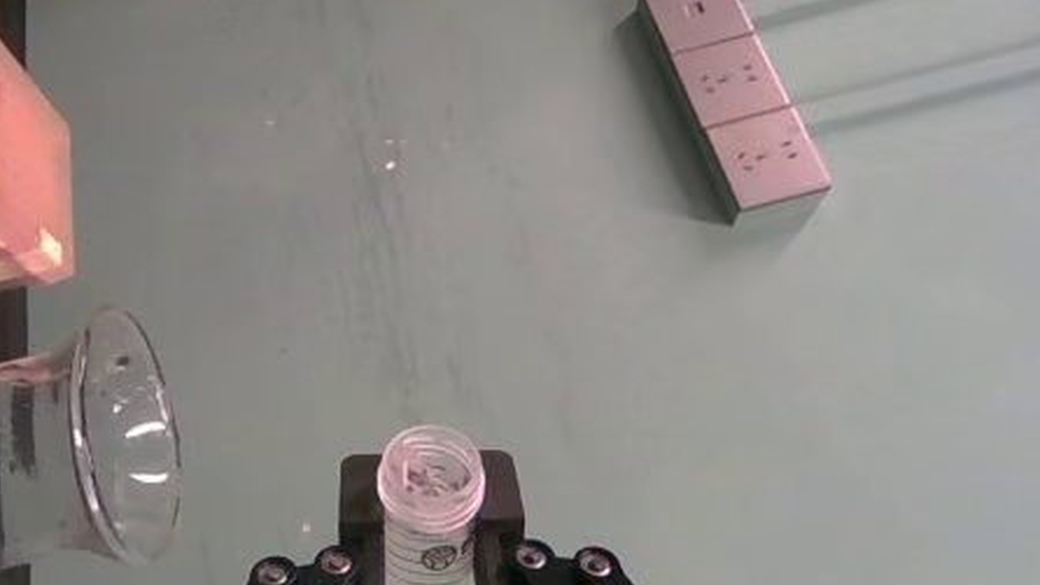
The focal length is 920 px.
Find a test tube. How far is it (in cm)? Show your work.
Location: (432, 518)
Edge pixels: (385, 547), (472, 547)
Size in pixels = 472 - 385 = 87 px
True size: about 1.4 cm
Depth = focal length * true size / size in pixels = 920 * 1.4 / 87 = 14.8 cm
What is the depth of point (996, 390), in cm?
72.4
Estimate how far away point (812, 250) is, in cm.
79.6
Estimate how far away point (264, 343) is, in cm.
81.2
